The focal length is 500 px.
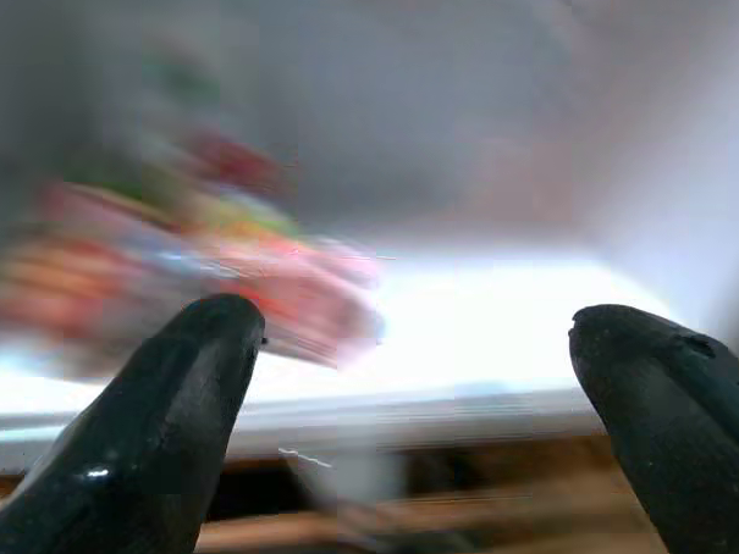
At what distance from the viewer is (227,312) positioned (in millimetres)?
88

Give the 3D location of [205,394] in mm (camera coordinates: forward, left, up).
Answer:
(73, 24, -17)

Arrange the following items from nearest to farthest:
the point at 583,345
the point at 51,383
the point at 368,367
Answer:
the point at 583,345 < the point at 51,383 < the point at 368,367

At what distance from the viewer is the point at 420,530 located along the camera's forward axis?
22.7cm

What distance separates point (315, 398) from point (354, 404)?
0.018 metres

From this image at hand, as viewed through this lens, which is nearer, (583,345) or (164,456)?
(164,456)

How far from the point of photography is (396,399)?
0.232m

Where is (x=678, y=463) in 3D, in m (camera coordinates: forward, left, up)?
(0.070, -0.045, -0.027)

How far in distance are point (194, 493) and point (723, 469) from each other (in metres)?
0.071

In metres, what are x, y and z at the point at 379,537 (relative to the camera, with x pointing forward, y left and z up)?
(0.222, -0.004, -0.118)

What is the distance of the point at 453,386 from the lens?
243mm

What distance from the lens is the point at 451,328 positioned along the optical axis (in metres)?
0.272

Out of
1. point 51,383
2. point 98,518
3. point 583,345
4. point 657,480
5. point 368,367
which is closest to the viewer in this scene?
point 98,518

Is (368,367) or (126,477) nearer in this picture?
(126,477)

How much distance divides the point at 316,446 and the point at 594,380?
0.512 feet

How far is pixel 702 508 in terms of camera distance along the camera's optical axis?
2.64 inches

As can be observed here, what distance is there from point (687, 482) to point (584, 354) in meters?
0.030

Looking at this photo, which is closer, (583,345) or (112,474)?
(112,474)

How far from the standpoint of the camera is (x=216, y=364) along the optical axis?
7.7 cm

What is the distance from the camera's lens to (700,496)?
0.221 feet

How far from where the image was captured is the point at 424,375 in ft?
0.805

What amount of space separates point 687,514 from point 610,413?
0.066 feet
